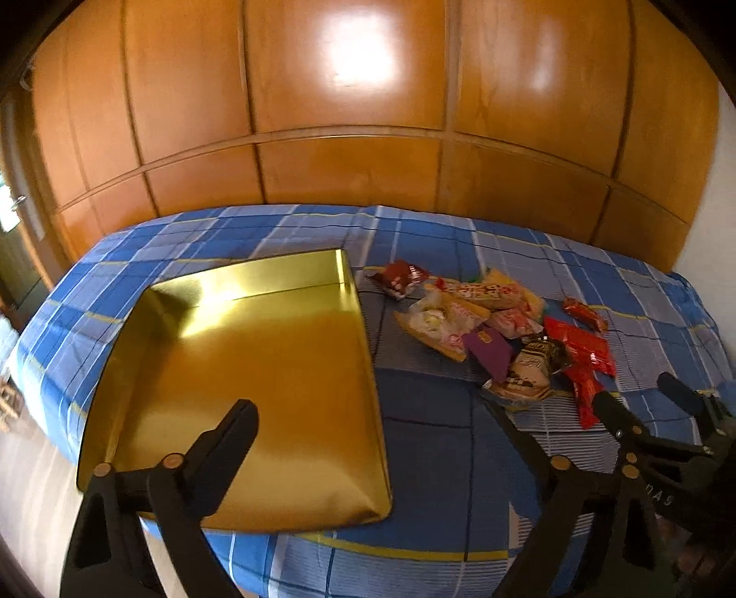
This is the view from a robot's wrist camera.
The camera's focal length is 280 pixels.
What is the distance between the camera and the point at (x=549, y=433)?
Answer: 20.7 cm
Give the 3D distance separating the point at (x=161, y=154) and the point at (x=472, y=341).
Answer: 79.2 cm
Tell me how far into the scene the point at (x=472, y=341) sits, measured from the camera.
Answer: 24.7 cm
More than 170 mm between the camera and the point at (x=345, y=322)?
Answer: yes
